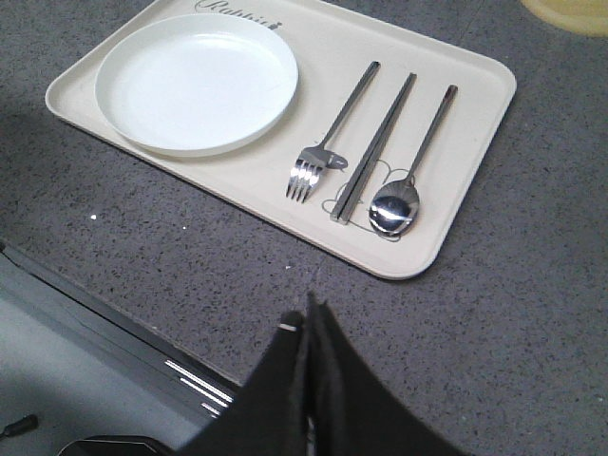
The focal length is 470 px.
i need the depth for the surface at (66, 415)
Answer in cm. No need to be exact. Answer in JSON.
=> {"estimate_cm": 109}
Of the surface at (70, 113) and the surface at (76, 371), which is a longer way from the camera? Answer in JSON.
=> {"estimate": "surface at (76, 371)"}
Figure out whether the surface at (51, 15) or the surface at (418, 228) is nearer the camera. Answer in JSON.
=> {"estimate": "surface at (418, 228)"}
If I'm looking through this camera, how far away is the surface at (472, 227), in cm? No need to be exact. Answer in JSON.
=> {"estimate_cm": 37}
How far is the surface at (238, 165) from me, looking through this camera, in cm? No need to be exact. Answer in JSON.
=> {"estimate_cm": 40}
